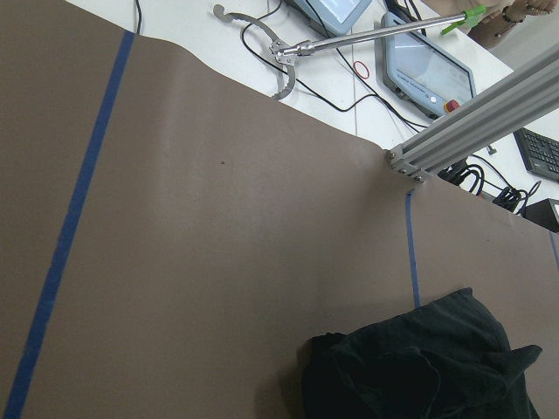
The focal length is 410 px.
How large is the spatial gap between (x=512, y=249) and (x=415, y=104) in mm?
372

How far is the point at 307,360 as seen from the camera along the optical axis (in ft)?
1.289

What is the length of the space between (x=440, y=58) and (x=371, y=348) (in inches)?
32.26

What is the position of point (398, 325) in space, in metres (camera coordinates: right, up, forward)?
(0.135, -0.129, 0.462)

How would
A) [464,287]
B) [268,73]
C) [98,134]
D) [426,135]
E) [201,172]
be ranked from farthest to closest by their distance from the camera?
[268,73], [464,287], [426,135], [201,172], [98,134]

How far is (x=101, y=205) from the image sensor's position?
34.2 cm

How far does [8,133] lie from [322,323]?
329mm

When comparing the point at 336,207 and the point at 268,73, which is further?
the point at 268,73

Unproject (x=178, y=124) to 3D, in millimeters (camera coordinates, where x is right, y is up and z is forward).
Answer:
(-103, 89, 413)

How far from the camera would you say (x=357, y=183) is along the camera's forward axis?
528 millimetres

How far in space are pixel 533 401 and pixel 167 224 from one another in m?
0.550

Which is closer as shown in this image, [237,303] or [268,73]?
[237,303]

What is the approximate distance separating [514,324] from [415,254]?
0.212 meters

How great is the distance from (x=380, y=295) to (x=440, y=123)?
230mm

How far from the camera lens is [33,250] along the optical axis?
0.302m

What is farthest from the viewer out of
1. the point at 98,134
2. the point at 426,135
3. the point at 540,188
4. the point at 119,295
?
the point at 540,188

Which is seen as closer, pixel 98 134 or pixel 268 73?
pixel 98 134

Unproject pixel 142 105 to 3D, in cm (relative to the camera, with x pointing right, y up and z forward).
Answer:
(-13.5, 10.5, 39.9)

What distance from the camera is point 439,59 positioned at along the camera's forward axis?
981 millimetres

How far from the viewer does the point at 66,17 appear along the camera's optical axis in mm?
390

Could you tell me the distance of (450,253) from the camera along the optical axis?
0.581 m

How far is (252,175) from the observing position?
1.444 feet

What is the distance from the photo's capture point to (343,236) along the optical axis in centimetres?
48.0
